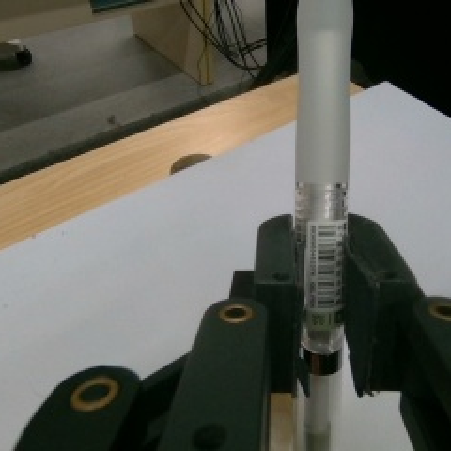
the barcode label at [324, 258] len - 0.8 inches
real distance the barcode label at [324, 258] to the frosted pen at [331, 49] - 1.7 inches
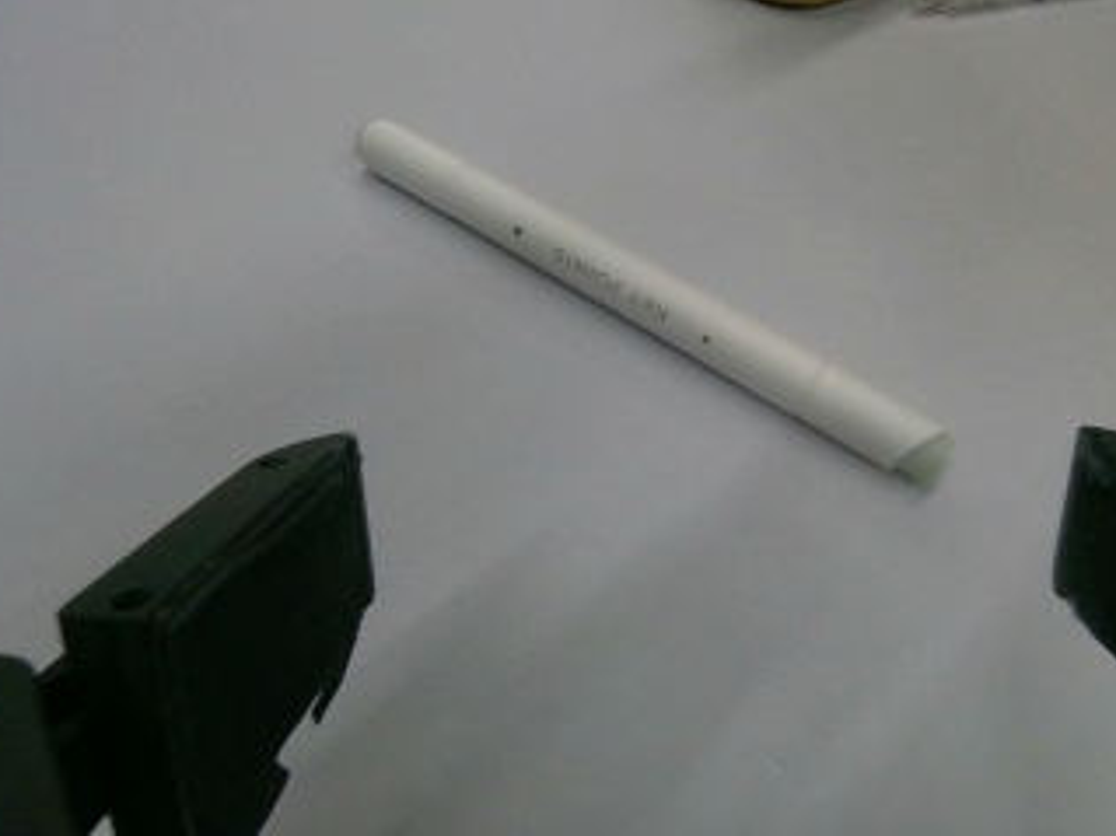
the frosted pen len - 5.7 inches
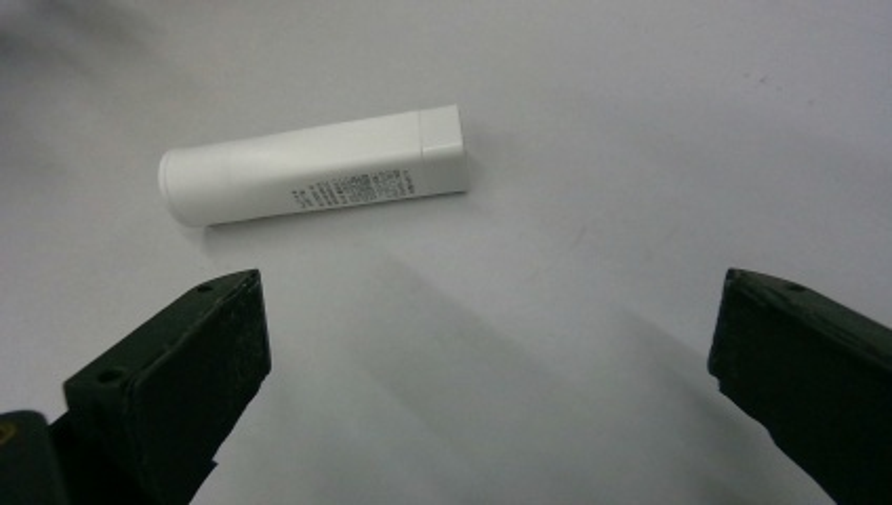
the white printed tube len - 3.5 inches
